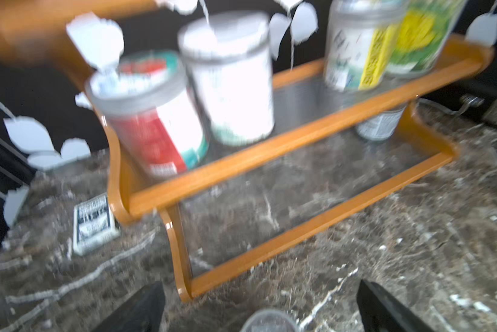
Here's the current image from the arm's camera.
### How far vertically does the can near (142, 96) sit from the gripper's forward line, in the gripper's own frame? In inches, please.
2.7 in up

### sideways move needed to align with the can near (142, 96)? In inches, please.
3.6 in left

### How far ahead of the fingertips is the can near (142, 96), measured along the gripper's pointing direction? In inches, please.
4.2 in

